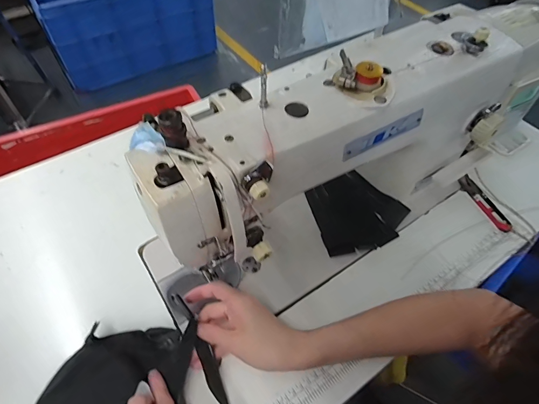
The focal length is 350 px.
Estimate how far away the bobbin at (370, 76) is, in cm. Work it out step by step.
Endpoints: (369, 61), (369, 92)
True size: about 2.9 cm
Size in pixels = 92 - 61 = 31 px
Depth = focal length * true size / size in pixels = 350 * 2.9 / 31 = 32.7 cm
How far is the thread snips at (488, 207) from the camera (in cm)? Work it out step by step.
Endpoints: (460, 178), (510, 231)
True size: about 10.9 cm
Size in pixels = sqrt((510 - 460)^2 + (231 - 178)^2) = 73 px
Depth = focal length * true size / size in pixels = 350 * 10.9 / 73 = 52.3 cm
